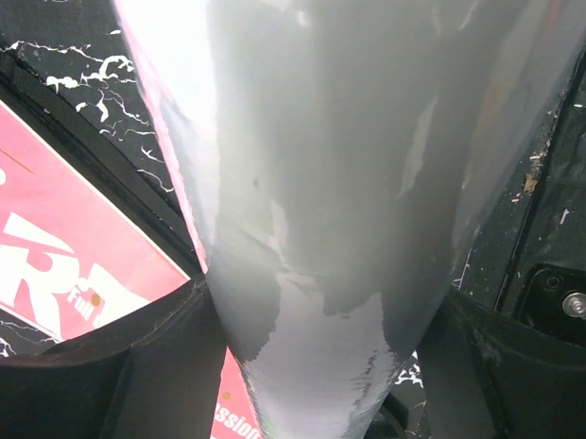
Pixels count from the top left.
Which one's nearer, pixel (x=564, y=293) or pixel (x=534, y=94)? Answer in JSON.
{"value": "pixel (x=534, y=94)"}
Which one's nearer, pixel (x=371, y=184) or pixel (x=170, y=379)? Answer in JSON.
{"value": "pixel (x=371, y=184)"}
Which one's nearer, pixel (x=283, y=360) or pixel (x=492, y=306)? Answer in JSON.
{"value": "pixel (x=283, y=360)"}
Tell me how far into the scene pixel (x=109, y=173) sits, measured from the camera. Answer in m. Answer in JSON.
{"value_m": 0.354}
What's the as-the-crow-flies distance from pixel (x=109, y=173) to pixel (x=170, y=379), in m? Answer in JSON.
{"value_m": 0.301}
